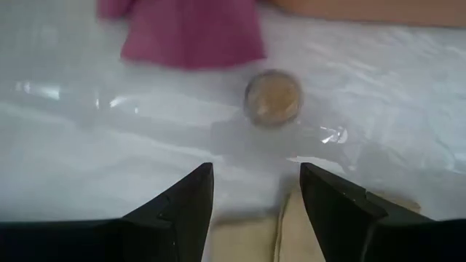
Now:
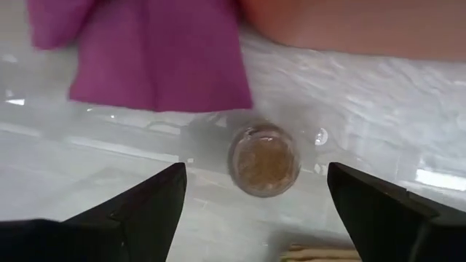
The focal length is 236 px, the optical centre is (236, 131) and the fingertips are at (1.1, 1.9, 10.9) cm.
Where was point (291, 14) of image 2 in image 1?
out of view
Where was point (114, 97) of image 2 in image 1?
[154, 57]
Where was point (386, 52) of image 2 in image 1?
[385, 18]
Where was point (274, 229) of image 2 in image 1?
[284, 176]
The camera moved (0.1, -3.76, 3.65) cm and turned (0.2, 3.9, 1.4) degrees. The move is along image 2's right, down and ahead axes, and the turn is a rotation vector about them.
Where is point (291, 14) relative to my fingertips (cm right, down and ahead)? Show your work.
In image 1: out of view, so can't triangulate
Depth ≈ 11.1 cm
Right of the camera = (x − centre x) × depth ÷ focal length = (291 − 236) × 11.1 ÷ 236 = 2.6 cm
Down from the camera = (y − centre y) × depth ÷ focal length = (14 − 131) × 11.1 ÷ 236 = -5.5 cm
From the fingertips = (right, down, depth) − fingertips = (2.6, -5.5, 11.1) − (1.1, 1.9, 10.9) = (1.5, -7.4, 0.2) cm
Would closing now pinch that exact spot? no
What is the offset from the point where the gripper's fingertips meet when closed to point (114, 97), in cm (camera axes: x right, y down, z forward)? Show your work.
In image 1: (154, 57)
Lens distortion: small
Without the rotation = (154, 57) rotated by (-0.2, -3.9, -1.4) degrees = (134, 58)
Disparity in y = 58 − 97 = -39 px
Pixels from centre = 58 − 131 = -73 px
Depth = (focal length × move down − pixels from centre × move ahead) ÷ disparity = (236 × (-3.76) − (-73) × 3.65) ÷ (-39) = (-887.36 − (-266.45)) ÷ (-39) = -620.91 ÷ (-39) = 15.9 cm
Right of the camera = (x − centre x) × depth ÷ focal length = (114 − 236) × 15.9 ÷ 236 = -8.2 cm
Down from the camera = (y − centre y) × depth ÷ focal length = (97 − 131) × 15.9 ÷ 236 = -2.3 cm
From the fingertips = (right, down, depth) − fingertips = (-8.2, -2.3, 15.9) − (1.1, 1.9, 10.9) = (-9.3, -4.2, 5.0) cm
Would closing now pinch that exact spot? no
